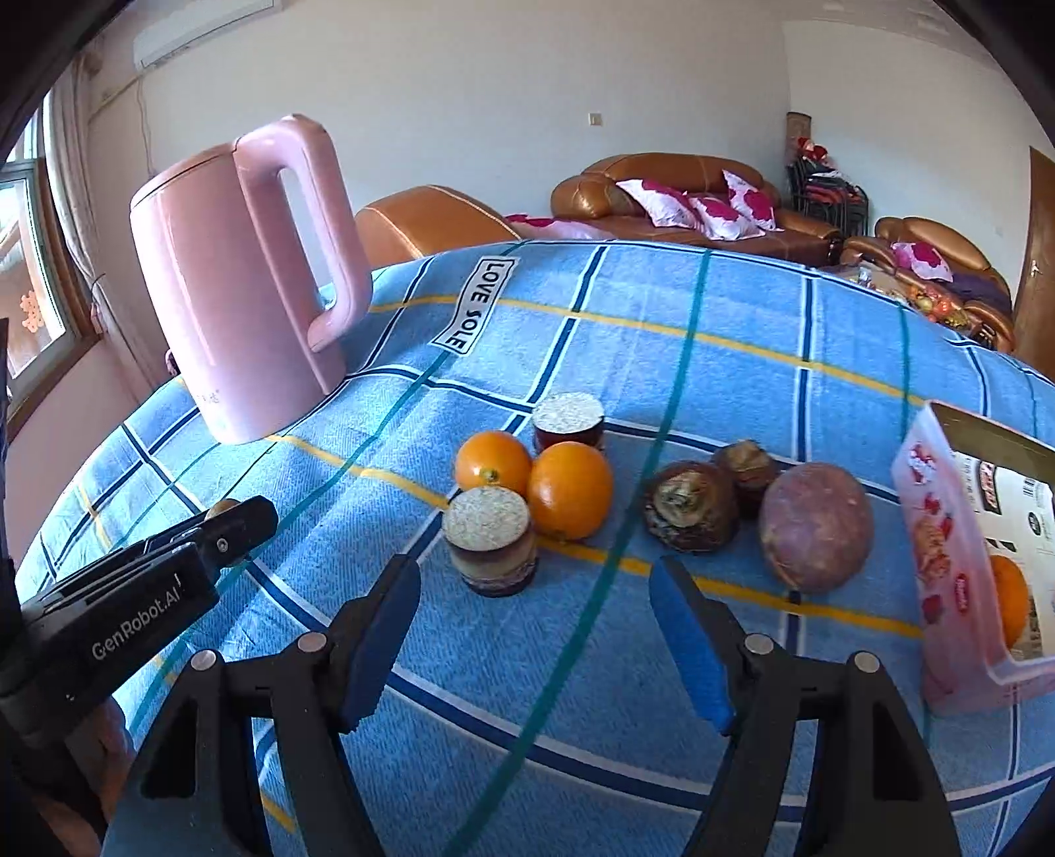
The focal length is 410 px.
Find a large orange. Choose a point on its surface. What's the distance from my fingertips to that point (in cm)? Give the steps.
Where the fingertips would meet: at (535, 565), depth ~ 12.9 cm
Large orange: at (569, 489), depth ~ 15.2 cm
Forward = object depth - fingertip depth = 15.2 - 12.9 = 2.3 cm
Right of the fingertips ~ 1.3 cm
Down from the fingertips ~ -2.3 cm
Straight-line distance = sqrt(forward**2 + right**2 + down**2) = sqrt(2.3**2 + 1.3**2 + (-2.3)**2) = 3.5 cm
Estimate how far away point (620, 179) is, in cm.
191.7
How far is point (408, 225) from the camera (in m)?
0.905
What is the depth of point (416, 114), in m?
1.475
